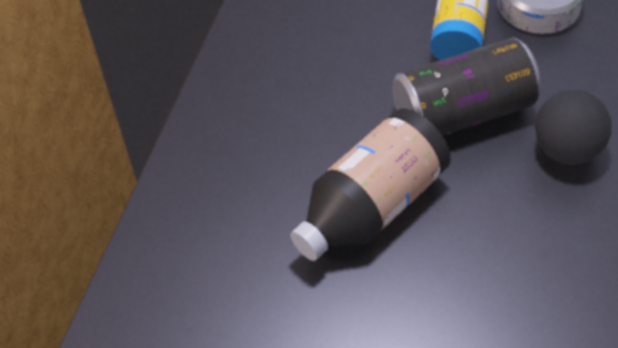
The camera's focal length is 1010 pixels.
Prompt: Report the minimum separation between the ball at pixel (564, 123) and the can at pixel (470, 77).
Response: approximately 0.4 inches

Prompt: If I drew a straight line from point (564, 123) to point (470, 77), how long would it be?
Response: approximately 3.6 inches

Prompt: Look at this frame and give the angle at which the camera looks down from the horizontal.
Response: approximately 55°

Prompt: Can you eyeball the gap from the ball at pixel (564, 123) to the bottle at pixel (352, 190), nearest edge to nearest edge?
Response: approximately 3.3 inches

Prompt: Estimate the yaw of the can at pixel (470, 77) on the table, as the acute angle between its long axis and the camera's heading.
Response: approximately 73°

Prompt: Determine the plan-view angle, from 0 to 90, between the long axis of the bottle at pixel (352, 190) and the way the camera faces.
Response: approximately 48°

